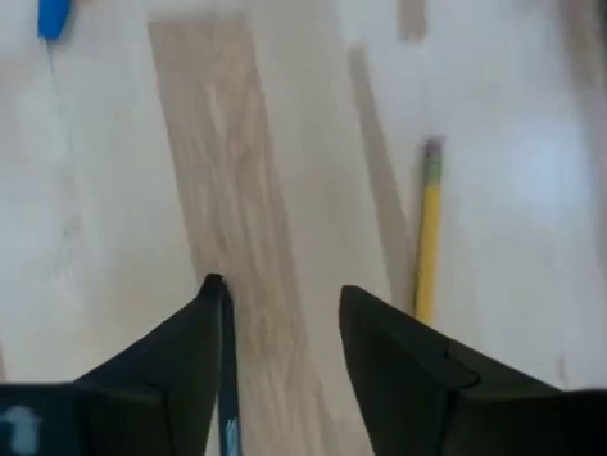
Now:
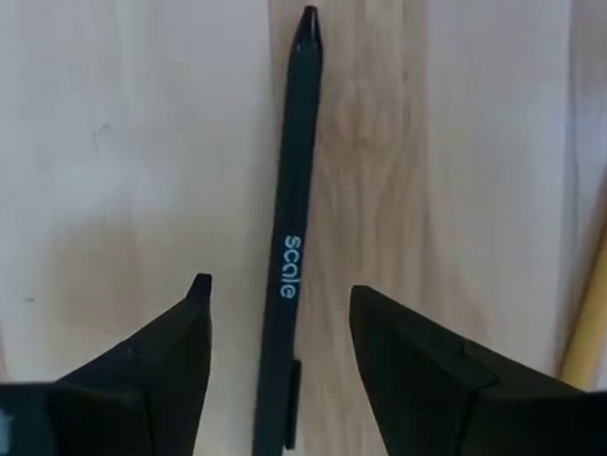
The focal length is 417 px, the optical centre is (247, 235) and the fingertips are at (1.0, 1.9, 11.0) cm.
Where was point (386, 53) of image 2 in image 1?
[274, 294]
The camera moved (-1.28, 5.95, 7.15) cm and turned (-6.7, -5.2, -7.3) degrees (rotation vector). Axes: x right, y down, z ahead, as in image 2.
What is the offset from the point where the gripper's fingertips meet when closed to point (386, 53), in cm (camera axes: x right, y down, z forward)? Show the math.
In image 1: (274, 294)
Lens distortion: small
Corrected for the turn = (274, 294) rotated by (6.7, 5.2, 7.3) degrees = (307, 251)
Disparity in y = 251 - 53 = 198 px
Pixels from centre = 251 - 235 = 16 px
Depth = (focal length × move down - pixels from centre × move ahead) / disparity = (417 × 5.95 - 16 × 7.15) / 198 = (2481.15 - 114.4) / 198 = 2366.75 / 198 = 12.0 cm
Right of the camera = (x - centre x) × depth / focal length = (386 - 247) × 12.0 / 417 = 4.0 cm
Down from the camera = (y - centre y) × depth / focal length = (53 - 235) × 12.0 / 417 = -5.2 cm
From the fingertips = (right, down, depth) - fingertips = (4.0, -5.2, 12.0) - (1.0, 1.9, 11.0) = (3.0, -7.1, 1.0) cm
If I closed now, would that point be between the fingertips? no
